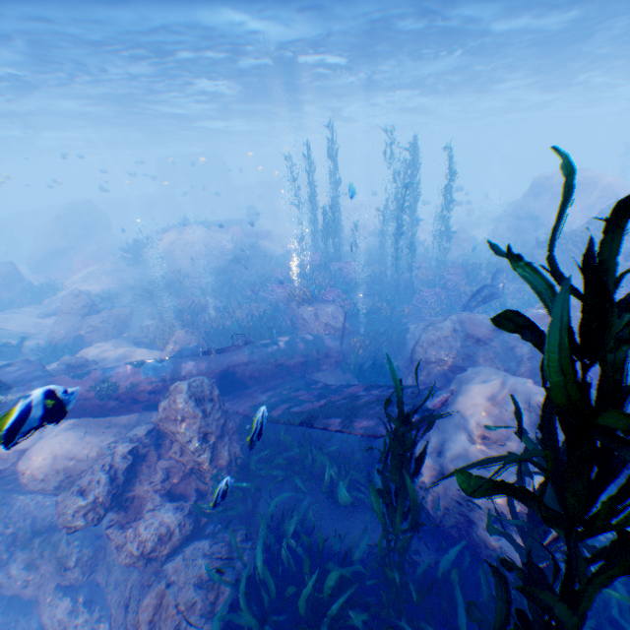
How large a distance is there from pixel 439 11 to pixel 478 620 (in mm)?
20434

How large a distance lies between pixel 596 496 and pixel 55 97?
32630 mm

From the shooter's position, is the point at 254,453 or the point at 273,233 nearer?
the point at 254,453

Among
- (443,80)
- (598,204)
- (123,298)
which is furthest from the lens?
(443,80)

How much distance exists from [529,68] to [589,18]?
338 inches

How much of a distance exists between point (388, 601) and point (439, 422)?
10.9 feet

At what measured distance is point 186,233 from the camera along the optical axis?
23250 millimetres

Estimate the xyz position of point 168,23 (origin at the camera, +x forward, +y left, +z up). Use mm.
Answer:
(13484, 6258, 12494)

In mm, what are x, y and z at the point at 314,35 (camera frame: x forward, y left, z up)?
(15711, 25, 13919)

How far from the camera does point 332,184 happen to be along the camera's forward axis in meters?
19.8

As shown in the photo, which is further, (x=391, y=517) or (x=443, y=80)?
(x=443, y=80)

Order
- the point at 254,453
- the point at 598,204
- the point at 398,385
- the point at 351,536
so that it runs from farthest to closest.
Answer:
the point at 598,204 > the point at 254,453 > the point at 351,536 > the point at 398,385

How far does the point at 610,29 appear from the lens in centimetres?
1764

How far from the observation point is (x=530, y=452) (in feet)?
4.58

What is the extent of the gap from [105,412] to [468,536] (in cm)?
847

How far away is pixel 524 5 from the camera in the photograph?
14305mm

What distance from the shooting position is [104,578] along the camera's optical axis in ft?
24.7

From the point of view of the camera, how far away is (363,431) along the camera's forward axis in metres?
5.06

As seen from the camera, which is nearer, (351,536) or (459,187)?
(351,536)

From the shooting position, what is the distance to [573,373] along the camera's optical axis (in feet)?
3.62

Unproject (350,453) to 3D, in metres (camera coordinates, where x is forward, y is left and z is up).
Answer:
(7.36, -0.84, -3.23)

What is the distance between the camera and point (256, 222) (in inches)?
1393

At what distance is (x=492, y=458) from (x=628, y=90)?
52.6 m
